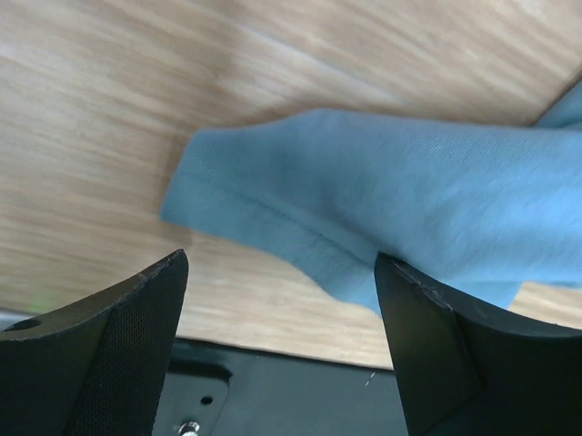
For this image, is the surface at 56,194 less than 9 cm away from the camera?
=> no
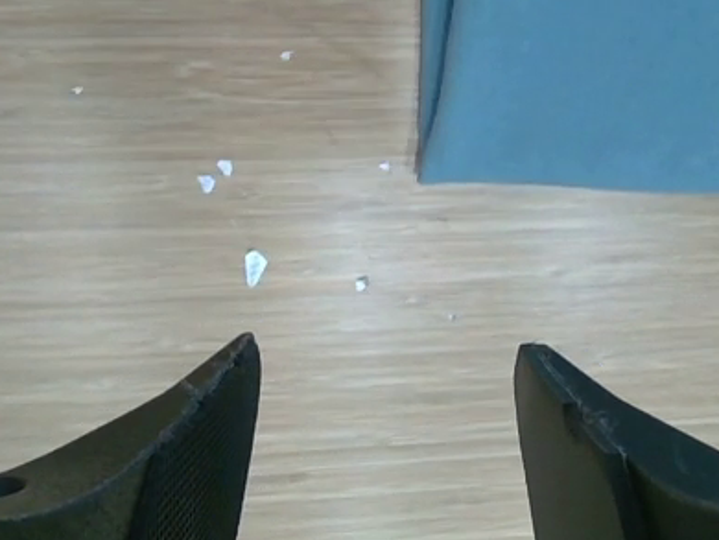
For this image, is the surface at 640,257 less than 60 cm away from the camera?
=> yes
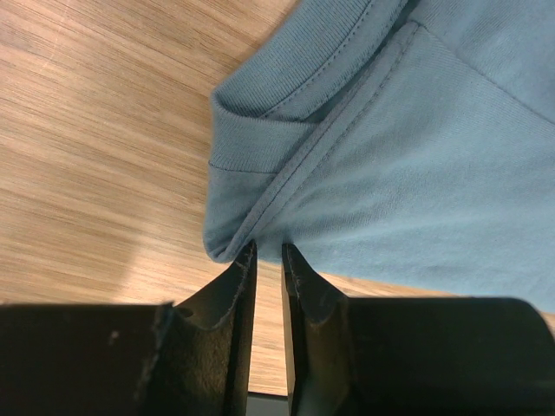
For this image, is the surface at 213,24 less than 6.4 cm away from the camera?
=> no
